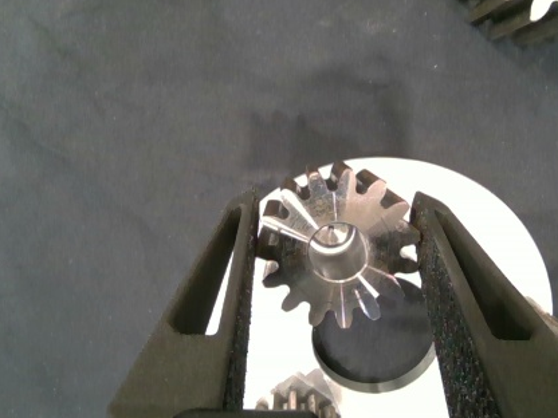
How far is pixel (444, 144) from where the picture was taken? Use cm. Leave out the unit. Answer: 16.2
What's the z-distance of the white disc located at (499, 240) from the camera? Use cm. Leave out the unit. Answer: 15.6
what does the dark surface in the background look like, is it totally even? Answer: no, it's dark grey with faint smudges and little specks on it.
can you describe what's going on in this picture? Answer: a shiny metal gear sits between two dark gripper fingers, above a white round piece with a circular hole in it. the surface underneath is dark grey, and bits of other toothed metal parts show near the bottom and in the top right corner.
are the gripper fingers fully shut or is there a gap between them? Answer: there's a gap between them, with a metal gear in it.
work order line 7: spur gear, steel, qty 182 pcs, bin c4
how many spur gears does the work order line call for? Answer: it calls for 182 pcs.
